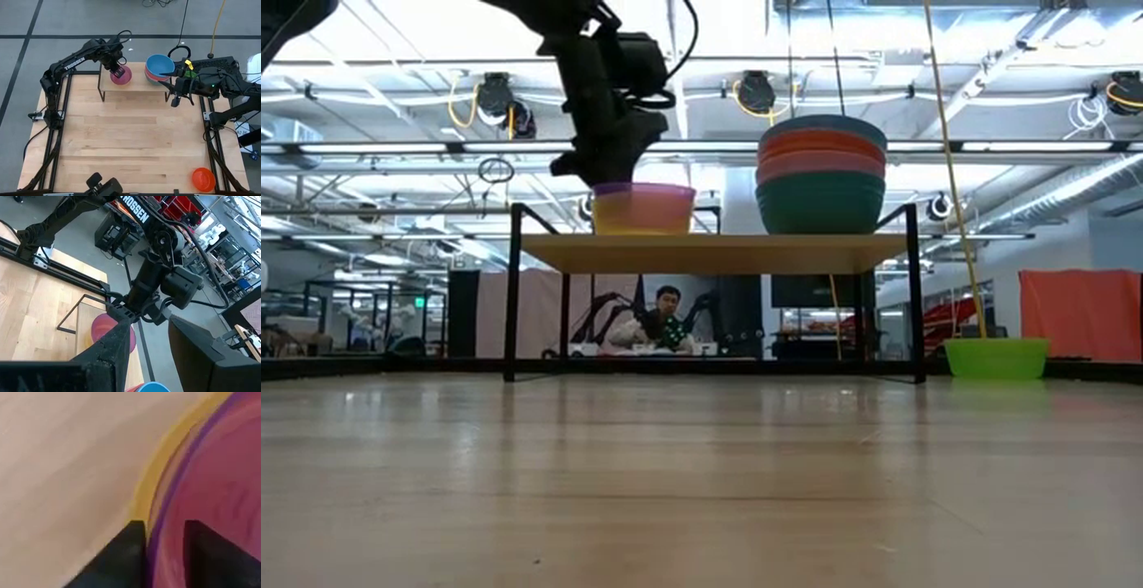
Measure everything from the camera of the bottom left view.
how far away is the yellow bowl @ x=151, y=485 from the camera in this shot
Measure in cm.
The yellow bowl @ x=151, y=485 sits about 15.4 centimetres away.
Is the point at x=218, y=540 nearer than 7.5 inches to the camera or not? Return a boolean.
True
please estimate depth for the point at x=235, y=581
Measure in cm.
That's 6.9 centimetres.
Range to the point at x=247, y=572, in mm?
72 millimetres or so.
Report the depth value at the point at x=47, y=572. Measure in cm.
Somewhere near 15.7 centimetres.
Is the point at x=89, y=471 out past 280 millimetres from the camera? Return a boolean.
False
